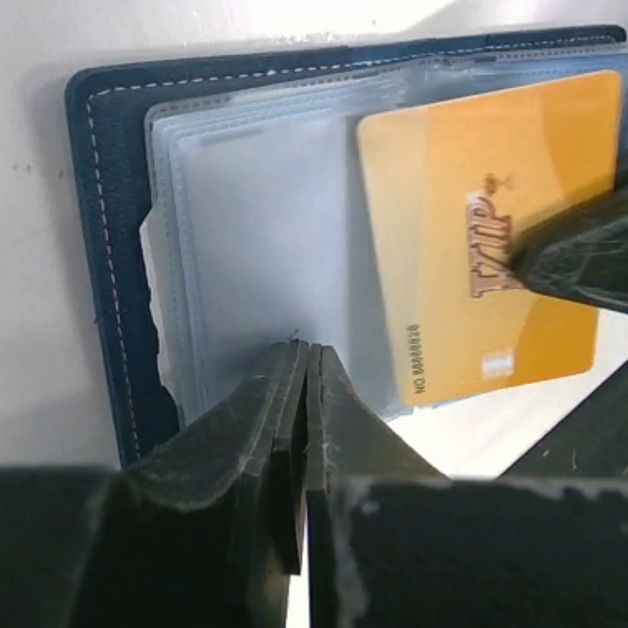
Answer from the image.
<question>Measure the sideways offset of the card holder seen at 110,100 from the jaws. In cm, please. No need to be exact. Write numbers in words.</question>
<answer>three centimetres left</answer>
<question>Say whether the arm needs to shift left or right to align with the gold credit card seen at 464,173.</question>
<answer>right</answer>
